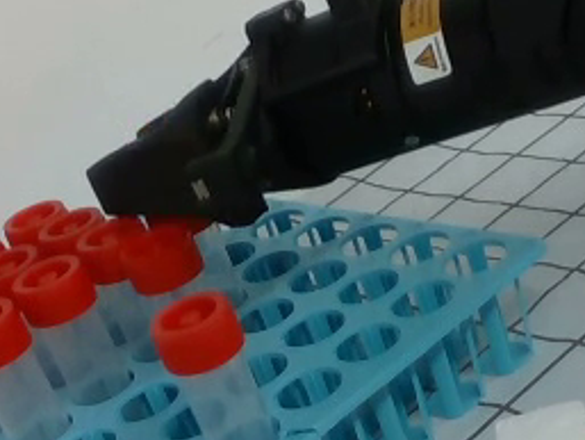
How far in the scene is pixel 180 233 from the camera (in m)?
0.53

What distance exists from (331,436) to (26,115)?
0.885 ft

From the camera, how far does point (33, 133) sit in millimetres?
689

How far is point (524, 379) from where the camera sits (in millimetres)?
543

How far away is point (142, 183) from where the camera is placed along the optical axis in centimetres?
52.4

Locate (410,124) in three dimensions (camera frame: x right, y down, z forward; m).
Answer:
(0.042, -0.034, 0.495)

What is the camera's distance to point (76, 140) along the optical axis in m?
0.70

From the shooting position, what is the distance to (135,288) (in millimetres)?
531

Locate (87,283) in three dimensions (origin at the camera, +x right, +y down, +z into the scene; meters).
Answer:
(-0.078, 0.025, 0.535)

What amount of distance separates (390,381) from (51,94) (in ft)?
0.91

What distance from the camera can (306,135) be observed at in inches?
20.02

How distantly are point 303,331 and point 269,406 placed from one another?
0.193 ft

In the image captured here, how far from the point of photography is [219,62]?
75.5cm

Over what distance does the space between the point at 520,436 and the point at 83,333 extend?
17.7 centimetres

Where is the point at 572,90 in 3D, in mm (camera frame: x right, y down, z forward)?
(96, -45, 476)

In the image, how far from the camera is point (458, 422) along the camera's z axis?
0.53 meters
